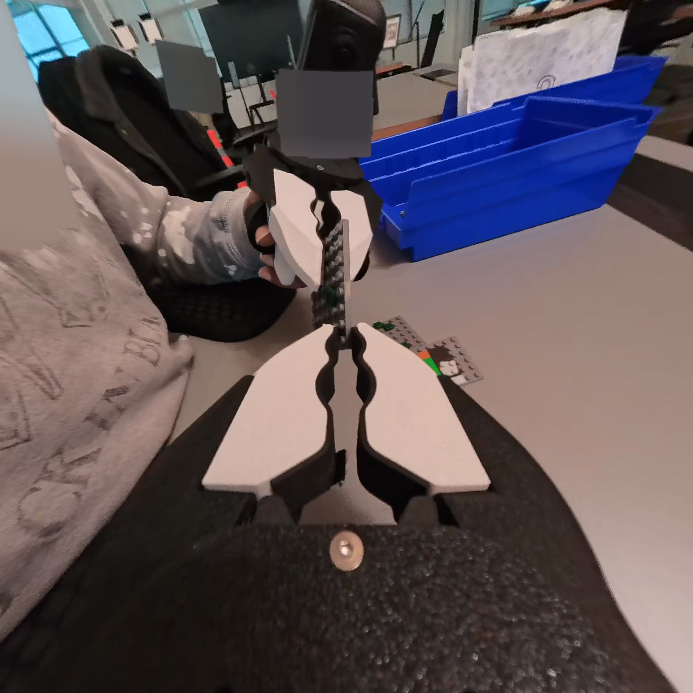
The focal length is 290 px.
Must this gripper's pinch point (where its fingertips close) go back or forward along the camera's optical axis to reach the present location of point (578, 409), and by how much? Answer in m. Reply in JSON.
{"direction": "forward", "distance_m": 0.063}

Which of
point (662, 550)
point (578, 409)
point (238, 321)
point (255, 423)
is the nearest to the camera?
point (255, 423)

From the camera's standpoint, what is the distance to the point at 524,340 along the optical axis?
0.258 meters

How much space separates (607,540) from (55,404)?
13.01 inches

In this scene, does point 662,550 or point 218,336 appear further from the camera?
point 218,336

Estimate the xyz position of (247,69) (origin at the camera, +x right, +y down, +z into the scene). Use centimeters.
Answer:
(-155.5, -435.8, 458.0)

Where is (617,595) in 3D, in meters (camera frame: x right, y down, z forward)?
(0.132, 0.121, 0.141)

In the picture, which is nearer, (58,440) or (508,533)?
(508,533)

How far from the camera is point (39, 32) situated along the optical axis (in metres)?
4.021

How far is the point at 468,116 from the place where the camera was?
44.7 cm

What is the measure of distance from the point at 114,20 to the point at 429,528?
23.214 feet

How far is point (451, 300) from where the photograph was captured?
314 mm

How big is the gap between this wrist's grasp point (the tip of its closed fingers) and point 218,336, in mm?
242

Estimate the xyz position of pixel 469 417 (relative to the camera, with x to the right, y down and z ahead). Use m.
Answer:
(0.034, 0.019, 0.080)

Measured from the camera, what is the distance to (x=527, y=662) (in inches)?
1.52

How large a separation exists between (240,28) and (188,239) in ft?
20.400

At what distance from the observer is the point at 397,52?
4225 millimetres

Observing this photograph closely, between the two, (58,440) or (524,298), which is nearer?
(58,440)

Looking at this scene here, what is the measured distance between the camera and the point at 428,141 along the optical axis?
0.460 metres

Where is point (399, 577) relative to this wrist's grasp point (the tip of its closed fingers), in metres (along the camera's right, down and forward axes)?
(0.008, 0.045, -0.098)

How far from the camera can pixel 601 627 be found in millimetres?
44

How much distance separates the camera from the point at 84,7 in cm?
406.6

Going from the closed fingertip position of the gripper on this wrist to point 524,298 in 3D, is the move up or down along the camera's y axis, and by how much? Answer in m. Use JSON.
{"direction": "up", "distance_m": 0.040}

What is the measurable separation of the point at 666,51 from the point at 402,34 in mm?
3248

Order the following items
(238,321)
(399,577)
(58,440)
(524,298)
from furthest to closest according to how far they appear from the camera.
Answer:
(238,321), (524,298), (58,440), (399,577)

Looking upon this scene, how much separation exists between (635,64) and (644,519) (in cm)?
76.0

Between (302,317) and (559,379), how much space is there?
0.836 ft
